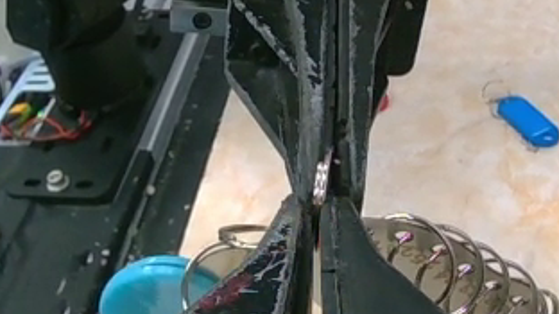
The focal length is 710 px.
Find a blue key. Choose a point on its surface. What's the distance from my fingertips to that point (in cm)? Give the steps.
Where the fingertips would meet: pixel (324, 212), depth ≈ 14.9 cm
Blue key: pixel (518, 112), depth ≈ 45.4 cm
Forward = object depth - fingertip depth = 45.4 - 14.9 = 30.5 cm
Right of the fingertips ≈ 11.8 cm
Down from the fingertips ≈ -2.3 cm
Distance = √(forward² + right² + down²) = √(30.5² + 11.8² + (-2.3)²) = 32.8 cm
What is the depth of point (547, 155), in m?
0.432
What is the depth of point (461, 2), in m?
0.561
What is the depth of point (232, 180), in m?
0.441
